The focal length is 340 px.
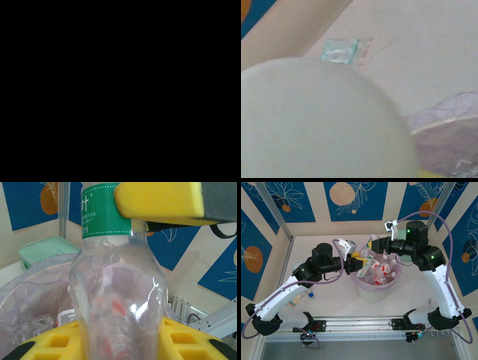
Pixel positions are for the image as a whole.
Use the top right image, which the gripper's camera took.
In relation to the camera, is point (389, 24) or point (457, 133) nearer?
point (457, 133)

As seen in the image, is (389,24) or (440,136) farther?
(389,24)

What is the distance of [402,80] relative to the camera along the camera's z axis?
2.233 feet

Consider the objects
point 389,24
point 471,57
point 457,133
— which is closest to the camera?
point 457,133

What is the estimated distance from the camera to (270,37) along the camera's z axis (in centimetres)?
84.0

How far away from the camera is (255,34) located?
806 millimetres

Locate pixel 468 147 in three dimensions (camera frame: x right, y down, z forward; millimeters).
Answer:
(74, 40, 253)

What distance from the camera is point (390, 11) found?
79.9 centimetres

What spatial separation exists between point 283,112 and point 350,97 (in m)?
0.015

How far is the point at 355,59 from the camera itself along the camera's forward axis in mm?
764

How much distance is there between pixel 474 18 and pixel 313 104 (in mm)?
674

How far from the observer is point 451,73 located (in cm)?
64.4

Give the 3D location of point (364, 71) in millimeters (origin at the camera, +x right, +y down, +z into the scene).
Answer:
(9, -38, 736)

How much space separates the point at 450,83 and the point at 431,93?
0.037 metres

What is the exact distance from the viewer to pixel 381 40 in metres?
0.763

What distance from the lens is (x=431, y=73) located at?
2.171 feet

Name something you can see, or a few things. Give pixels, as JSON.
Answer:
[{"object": "white-capped bottle", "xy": [300, 154]}]

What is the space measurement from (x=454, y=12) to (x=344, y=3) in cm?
34.6
